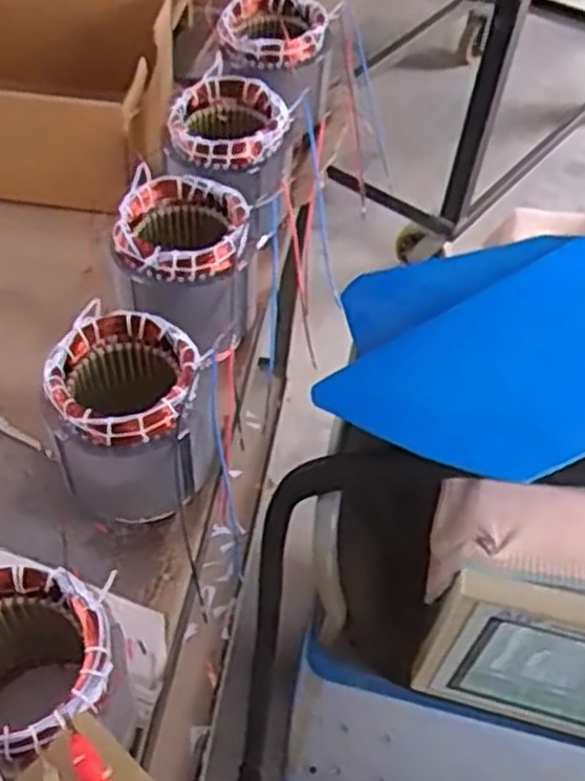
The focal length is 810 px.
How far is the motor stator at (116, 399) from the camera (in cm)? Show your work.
Edges: (126, 310), (126, 524)
True size ≈ 21.0 cm
Size in pixels = 524 - 310 = 214 px
Depth = focal length × true size / size in pixels = 810 × 21.0 / 214 = 79.5 cm
